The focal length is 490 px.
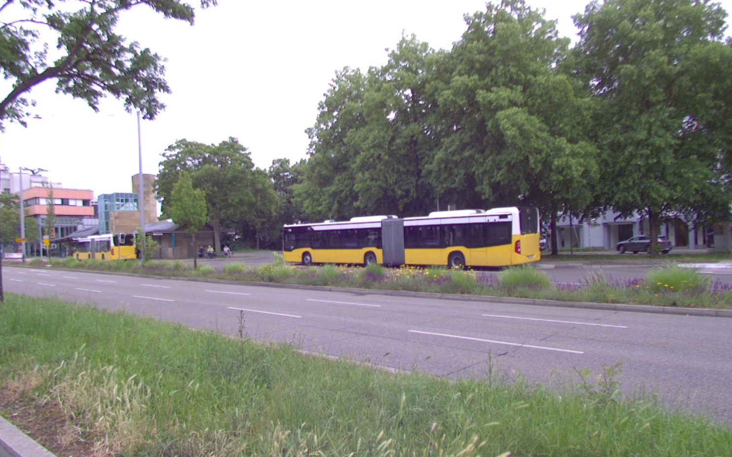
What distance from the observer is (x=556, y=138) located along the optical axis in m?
25.9

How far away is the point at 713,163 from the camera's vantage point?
27226 mm

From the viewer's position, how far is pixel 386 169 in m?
32.0

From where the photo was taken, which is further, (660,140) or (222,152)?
(222,152)

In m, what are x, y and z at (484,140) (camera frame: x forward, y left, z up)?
(27.61, -6.43, 4.64)

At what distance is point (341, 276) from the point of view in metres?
19.5

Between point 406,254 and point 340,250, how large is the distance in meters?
5.23

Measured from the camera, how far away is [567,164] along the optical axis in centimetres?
2449

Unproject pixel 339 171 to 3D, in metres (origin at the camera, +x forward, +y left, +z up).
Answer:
(39.37, 2.15, 4.36)

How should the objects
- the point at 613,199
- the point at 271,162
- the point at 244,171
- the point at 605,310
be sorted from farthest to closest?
the point at 271,162 → the point at 244,171 → the point at 613,199 → the point at 605,310

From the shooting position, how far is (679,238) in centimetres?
5284

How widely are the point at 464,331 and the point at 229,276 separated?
17.5 meters

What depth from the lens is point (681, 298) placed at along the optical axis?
39.0 ft

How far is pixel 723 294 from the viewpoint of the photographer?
1256cm

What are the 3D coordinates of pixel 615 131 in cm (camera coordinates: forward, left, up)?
(2739, -1325, 501)

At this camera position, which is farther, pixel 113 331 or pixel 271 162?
pixel 271 162

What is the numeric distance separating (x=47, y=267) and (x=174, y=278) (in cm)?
2507

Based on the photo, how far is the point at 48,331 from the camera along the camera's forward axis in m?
7.12

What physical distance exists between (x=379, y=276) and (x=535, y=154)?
11.2 m

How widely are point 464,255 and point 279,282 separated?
9.74 metres

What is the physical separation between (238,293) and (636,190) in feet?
68.2

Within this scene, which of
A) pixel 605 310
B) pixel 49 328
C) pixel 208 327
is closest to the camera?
pixel 49 328

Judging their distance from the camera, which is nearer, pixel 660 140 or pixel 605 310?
pixel 605 310
